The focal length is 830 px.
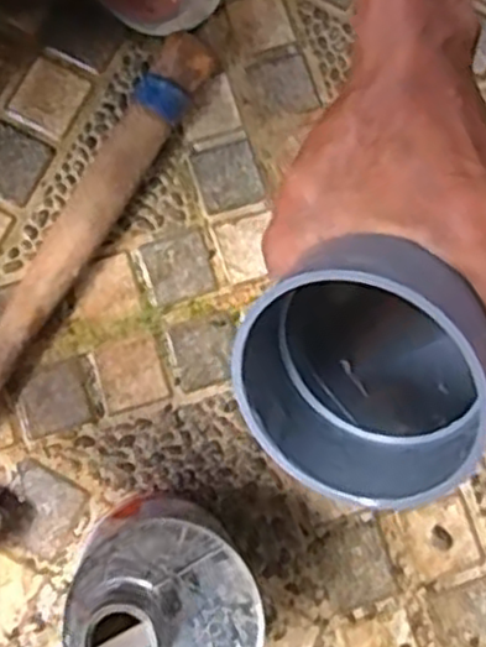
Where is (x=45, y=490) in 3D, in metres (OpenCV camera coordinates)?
(-0.122, 0.101, 0.522)

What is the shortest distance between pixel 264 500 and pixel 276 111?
25.1 cm

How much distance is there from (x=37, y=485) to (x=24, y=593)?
62mm

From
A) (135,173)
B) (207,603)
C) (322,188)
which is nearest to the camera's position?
(322,188)

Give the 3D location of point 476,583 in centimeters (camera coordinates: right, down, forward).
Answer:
(14.0, 15.4, 55.2)

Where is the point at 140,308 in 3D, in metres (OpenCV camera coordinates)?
(-0.066, -0.010, 0.534)

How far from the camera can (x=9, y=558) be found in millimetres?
517

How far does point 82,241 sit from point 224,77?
0.15 meters

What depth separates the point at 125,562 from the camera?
1.449 feet

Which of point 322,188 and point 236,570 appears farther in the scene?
point 236,570

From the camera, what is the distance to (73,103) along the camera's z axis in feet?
1.77

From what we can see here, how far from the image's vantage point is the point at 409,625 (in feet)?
1.79

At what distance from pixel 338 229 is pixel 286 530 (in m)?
0.25

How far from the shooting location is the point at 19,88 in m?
0.53

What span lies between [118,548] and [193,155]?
0.25 metres

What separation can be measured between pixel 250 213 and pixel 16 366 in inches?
7.07

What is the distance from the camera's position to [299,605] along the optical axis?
0.54 metres

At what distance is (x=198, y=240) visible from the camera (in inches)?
21.34

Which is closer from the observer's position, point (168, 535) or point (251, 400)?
point (251, 400)

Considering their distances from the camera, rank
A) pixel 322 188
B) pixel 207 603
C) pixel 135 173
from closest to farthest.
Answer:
pixel 322 188 → pixel 207 603 → pixel 135 173

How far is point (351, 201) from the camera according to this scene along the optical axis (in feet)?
1.13

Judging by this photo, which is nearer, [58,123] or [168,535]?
[168,535]

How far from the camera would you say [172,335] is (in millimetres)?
536
